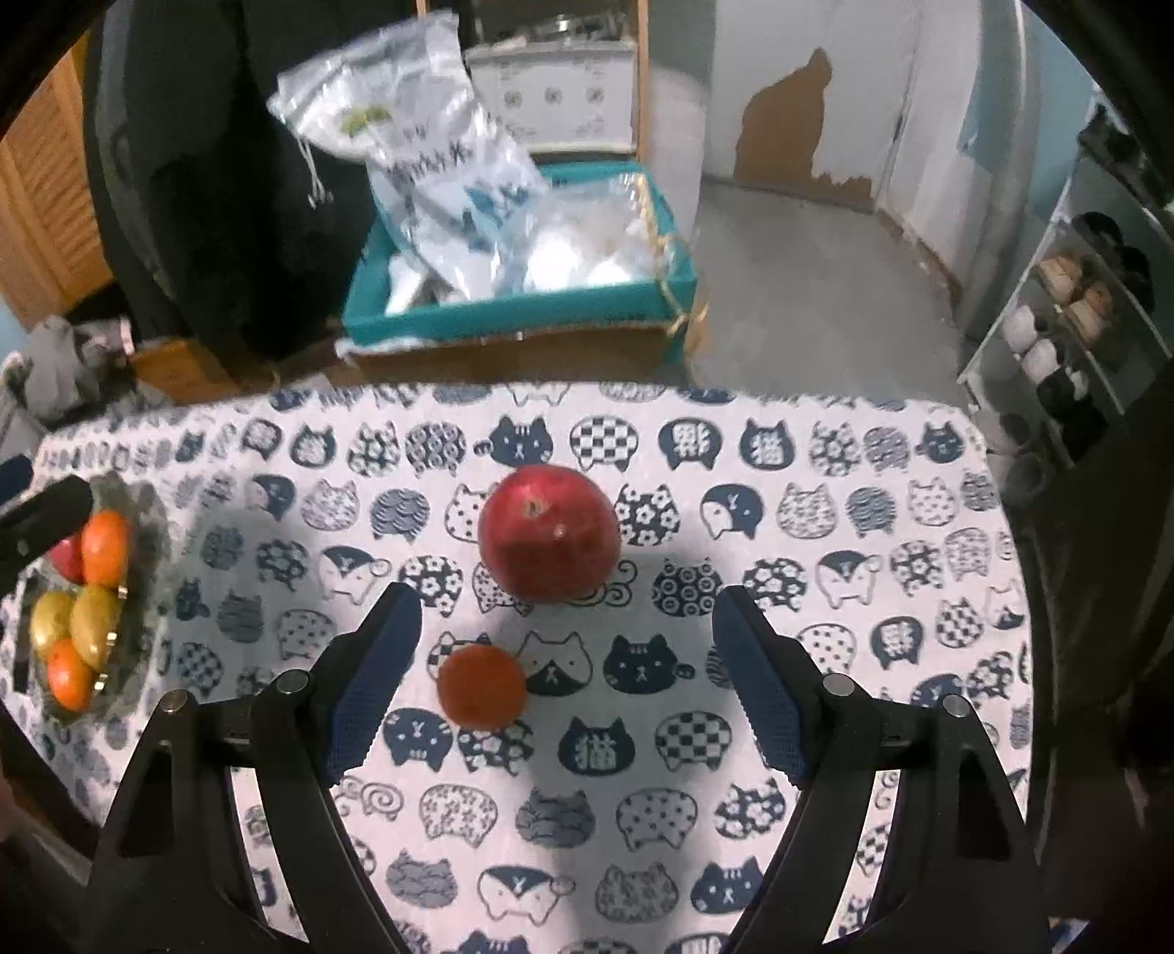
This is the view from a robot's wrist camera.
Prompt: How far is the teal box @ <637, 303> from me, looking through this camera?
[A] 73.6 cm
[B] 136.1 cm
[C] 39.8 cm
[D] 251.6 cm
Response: C

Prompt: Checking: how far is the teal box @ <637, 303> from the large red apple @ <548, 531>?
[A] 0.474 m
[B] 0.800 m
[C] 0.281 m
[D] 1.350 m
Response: C

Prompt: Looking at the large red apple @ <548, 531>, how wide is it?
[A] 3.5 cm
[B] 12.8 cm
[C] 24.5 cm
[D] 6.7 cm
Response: D

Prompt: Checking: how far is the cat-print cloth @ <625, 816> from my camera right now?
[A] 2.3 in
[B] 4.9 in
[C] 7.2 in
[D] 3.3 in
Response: C

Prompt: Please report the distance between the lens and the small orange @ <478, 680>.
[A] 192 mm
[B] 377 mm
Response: A

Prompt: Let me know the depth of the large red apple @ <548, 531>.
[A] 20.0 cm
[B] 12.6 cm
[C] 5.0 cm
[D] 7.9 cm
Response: A

